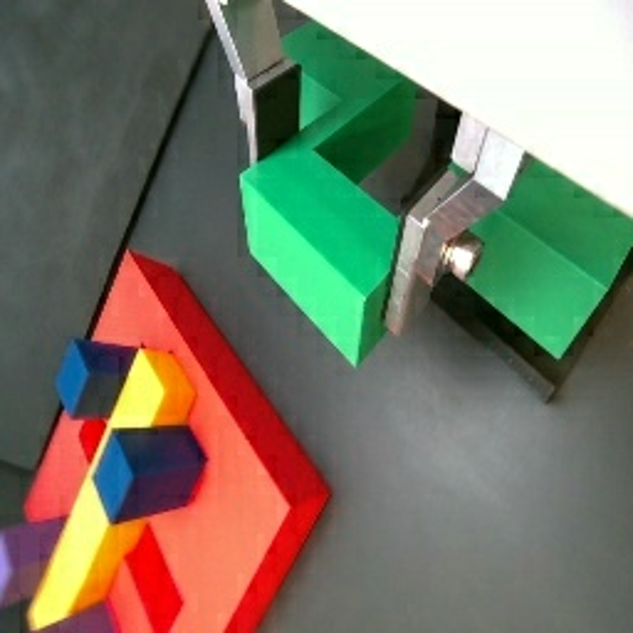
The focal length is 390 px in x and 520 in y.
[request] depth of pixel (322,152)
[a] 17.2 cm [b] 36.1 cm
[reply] a
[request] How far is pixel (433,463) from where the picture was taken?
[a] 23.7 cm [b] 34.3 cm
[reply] a
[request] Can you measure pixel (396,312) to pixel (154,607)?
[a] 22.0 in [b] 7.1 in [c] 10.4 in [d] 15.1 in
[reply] c
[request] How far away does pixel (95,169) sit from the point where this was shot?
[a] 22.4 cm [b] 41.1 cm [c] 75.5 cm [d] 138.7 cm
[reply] b
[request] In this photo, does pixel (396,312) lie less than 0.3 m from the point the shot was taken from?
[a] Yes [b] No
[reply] a
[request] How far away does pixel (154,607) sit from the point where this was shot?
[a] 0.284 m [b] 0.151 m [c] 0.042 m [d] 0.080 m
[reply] a
